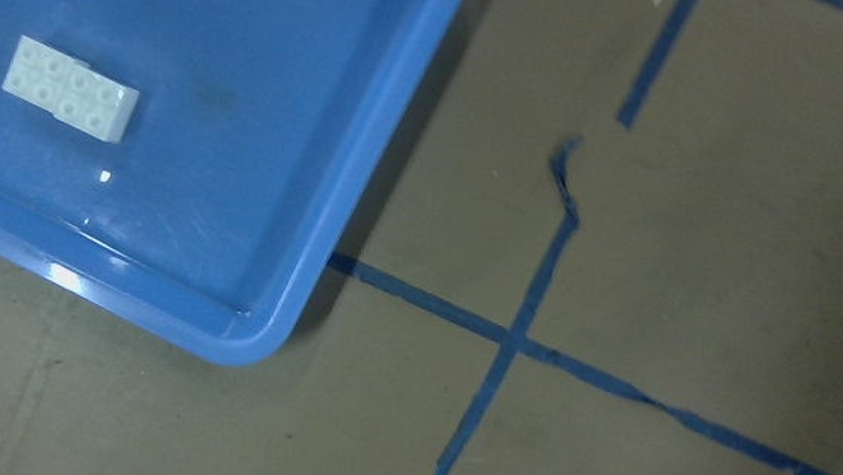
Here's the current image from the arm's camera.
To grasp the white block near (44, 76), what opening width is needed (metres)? 0.033 m
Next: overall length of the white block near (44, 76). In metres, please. 0.067 m
